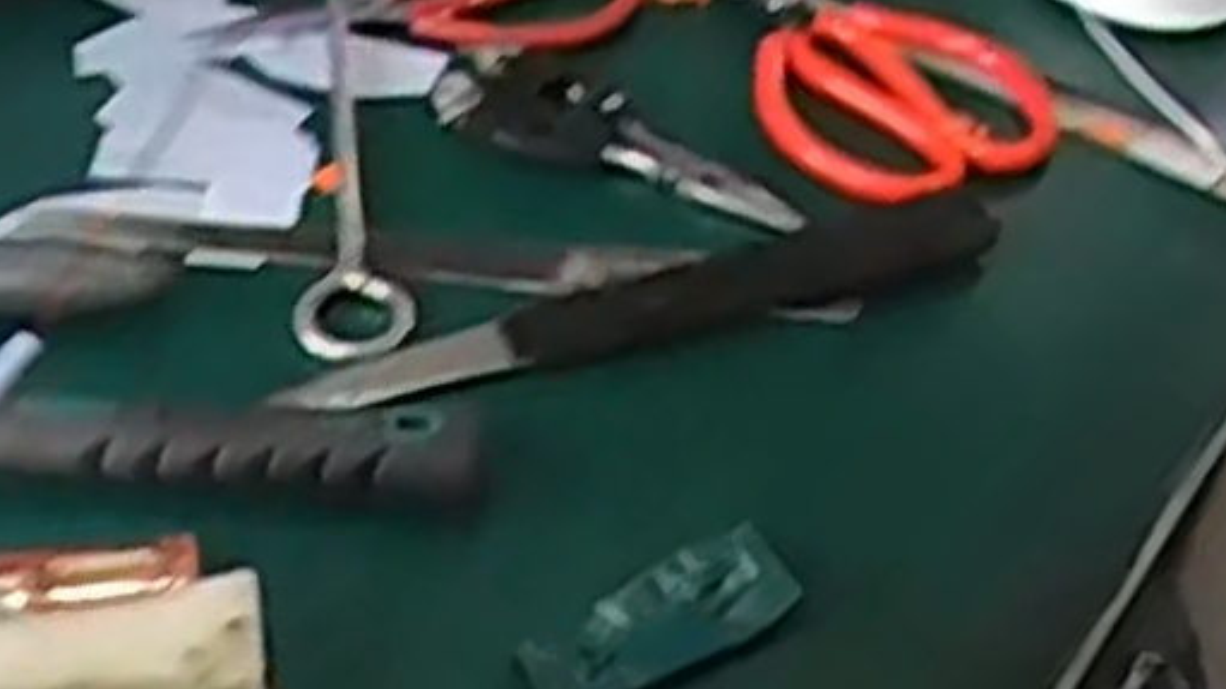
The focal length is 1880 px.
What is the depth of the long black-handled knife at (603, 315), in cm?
55.6
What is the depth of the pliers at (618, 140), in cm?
60.5
